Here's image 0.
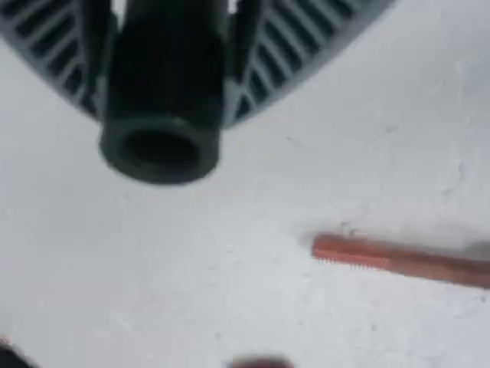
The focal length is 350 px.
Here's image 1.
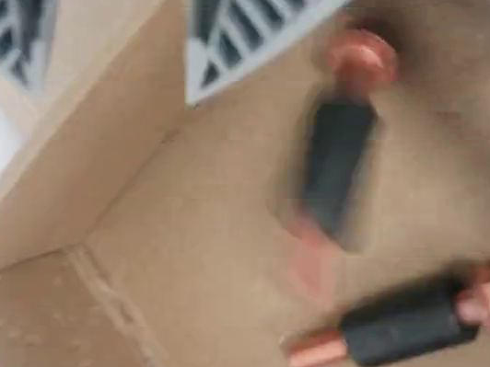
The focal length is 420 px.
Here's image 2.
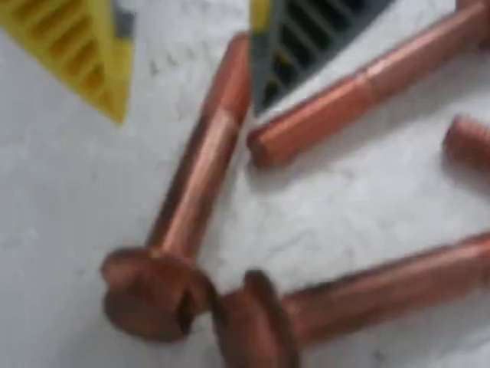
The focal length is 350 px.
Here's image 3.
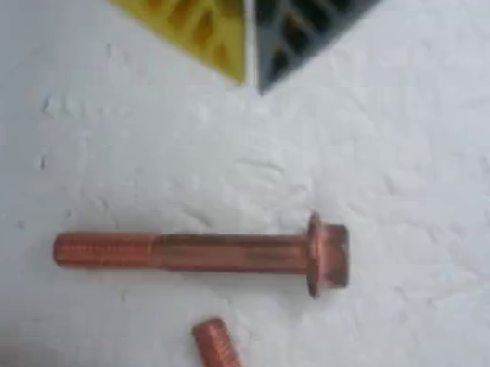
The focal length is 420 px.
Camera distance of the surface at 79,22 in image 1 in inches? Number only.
9.1
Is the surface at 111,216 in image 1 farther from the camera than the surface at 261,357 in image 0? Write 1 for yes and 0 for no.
1
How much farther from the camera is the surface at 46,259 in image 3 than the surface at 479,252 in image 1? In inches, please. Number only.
1.2
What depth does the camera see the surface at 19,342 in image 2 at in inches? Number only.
7.9
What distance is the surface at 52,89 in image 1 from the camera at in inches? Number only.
9.0
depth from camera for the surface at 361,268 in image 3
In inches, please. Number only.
8.7
